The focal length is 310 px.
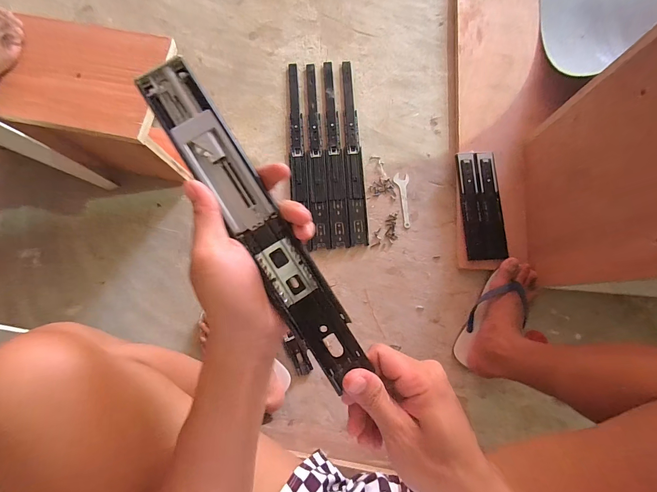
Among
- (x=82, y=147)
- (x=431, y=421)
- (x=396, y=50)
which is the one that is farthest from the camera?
(x=396, y=50)

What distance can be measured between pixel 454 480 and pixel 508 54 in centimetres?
97.3

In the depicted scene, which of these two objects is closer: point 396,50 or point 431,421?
point 431,421

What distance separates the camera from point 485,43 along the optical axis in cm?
83.1

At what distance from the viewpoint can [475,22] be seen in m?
0.837

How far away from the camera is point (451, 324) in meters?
0.696

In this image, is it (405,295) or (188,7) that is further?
(188,7)

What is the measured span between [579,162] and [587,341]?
0.434m

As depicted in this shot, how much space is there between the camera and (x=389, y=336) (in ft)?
2.289

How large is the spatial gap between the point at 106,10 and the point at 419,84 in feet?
2.947

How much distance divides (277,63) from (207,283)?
81.0cm

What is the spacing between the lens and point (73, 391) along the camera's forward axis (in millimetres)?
241

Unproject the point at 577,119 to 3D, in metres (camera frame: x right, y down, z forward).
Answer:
(0.484, -0.245, 0.608)

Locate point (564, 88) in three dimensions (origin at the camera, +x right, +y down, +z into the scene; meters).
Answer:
(0.568, -0.378, 0.754)

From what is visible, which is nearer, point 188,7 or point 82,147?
point 82,147

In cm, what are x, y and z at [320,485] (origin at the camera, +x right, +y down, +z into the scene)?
(-1.0, 30.1, 39.3)

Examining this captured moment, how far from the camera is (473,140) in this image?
773mm

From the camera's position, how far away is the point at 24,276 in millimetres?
735

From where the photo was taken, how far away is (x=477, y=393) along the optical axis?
2.207 feet

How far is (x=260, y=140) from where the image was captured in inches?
31.36

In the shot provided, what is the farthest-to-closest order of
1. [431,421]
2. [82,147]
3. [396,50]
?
[396,50]
[82,147]
[431,421]

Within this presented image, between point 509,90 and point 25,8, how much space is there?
1.318 meters

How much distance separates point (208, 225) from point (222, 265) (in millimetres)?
31
